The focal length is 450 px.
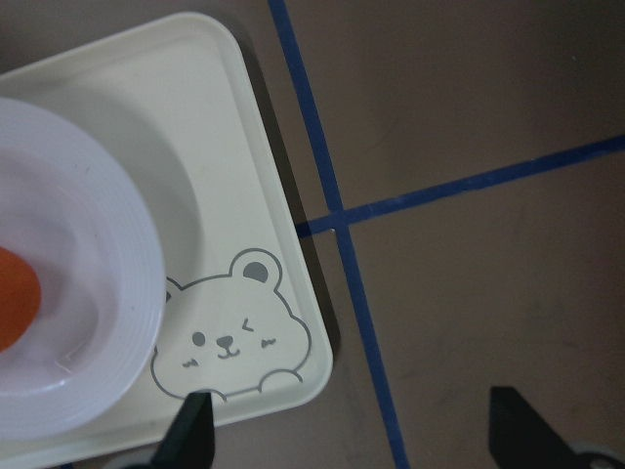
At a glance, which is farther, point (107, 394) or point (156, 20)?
point (107, 394)

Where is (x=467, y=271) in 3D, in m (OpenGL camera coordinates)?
(0.100, -0.024, -0.299)

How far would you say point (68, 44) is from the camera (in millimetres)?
295

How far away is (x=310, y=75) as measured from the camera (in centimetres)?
28.9

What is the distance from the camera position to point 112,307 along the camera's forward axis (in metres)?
0.31

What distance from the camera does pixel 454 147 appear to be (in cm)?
28.9

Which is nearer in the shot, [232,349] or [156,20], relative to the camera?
[156,20]

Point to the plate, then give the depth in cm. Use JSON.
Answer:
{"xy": [87, 284], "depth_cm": 31.2}

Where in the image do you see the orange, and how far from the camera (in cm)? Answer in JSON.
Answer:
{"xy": [15, 298], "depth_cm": 28.8}

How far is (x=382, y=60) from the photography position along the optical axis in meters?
0.28

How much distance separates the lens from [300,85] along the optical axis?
0.29 meters

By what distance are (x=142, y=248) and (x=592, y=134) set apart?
0.30 metres

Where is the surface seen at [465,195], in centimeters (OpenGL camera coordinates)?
(9.7, 2.5, -29.3)

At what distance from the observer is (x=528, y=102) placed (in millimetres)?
282

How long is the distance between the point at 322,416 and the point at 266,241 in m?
0.13

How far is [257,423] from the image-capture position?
0.32 meters

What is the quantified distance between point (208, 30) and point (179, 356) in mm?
217

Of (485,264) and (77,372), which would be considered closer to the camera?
(485,264)

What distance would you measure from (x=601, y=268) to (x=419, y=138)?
14.5cm
